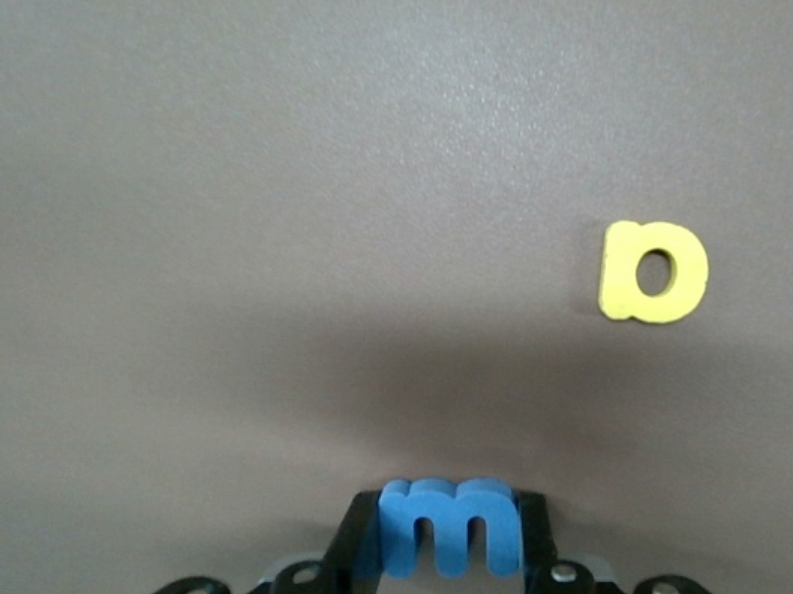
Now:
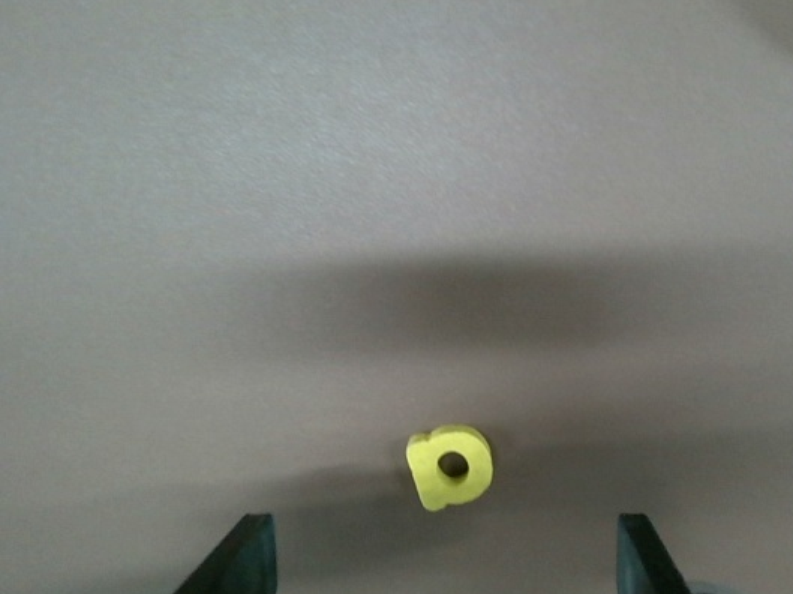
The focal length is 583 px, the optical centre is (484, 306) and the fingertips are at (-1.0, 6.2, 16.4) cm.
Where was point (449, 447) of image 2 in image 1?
[661, 242]
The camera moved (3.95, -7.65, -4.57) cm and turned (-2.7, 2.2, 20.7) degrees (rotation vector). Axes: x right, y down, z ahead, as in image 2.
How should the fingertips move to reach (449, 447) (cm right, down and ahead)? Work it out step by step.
In image 1: (661, 242)
Lens distortion: small
Without the rotation = (661, 242) rotated by (2.7, -2.2, -20.7) degrees = (600, 161)
Parallax in y = 161 - 447 = -286 px
Pixels from centre = 161 - 306 = -145 px
Depth = (focal length * move down - pixels from centre * move ahead) / parallax = (583 * (-7.65) - (-145) * (-4.57)) / (-286) = (-4459.95 - 662.65) / (-286) = -5122.6 / (-286) = 17.9 cm
Right of the camera = (x - centre x) * depth / focal length = (449 - 484) * 17.9 / 583 = -1.1 cm
Down from the camera = (y - centre y) * depth / focal length = (447 - 306) * 17.9 / 583 = 4.3 cm
Offset = (right, down, depth) - fingertips = (-1.1, 4.3, 17.9) - (-1.0, 6.2, 16.4) = (-0.1, -1.9, 1.5) cm
Is that point where the fingertips would close? no
